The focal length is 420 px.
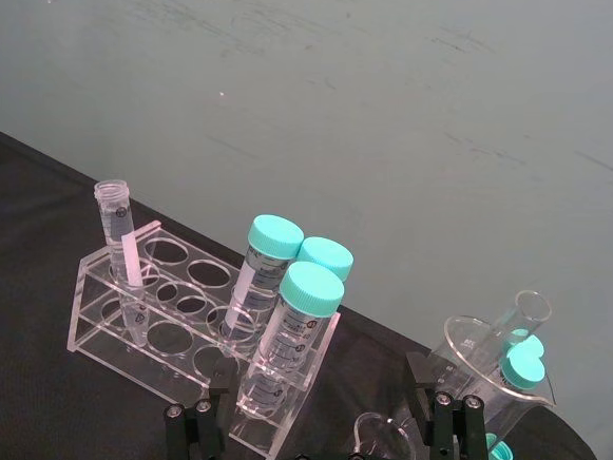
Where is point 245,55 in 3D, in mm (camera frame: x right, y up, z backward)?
(-106, 303, -713)

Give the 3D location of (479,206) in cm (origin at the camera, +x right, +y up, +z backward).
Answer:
(28.6, 3.9, -68.7)

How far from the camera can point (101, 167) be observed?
0.880 meters

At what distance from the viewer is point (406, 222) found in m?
0.738

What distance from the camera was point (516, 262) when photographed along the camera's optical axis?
0.701m

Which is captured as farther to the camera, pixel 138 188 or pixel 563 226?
pixel 138 188

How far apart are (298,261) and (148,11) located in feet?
2.258

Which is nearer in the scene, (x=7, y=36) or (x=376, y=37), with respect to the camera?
(x=376, y=37)

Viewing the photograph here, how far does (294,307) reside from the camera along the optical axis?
0.717ft

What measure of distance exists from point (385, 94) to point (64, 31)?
0.625m

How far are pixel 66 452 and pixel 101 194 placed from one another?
0.156m

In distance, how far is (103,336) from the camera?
0.302 m

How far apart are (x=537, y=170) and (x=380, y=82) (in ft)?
0.920

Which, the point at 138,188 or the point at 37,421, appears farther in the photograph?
the point at 138,188

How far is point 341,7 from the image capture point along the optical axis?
0.643 meters

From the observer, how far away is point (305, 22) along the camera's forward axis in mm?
667

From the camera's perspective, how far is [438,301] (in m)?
0.776

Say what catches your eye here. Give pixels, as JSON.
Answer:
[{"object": "glass beaker", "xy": [489, 361]}]
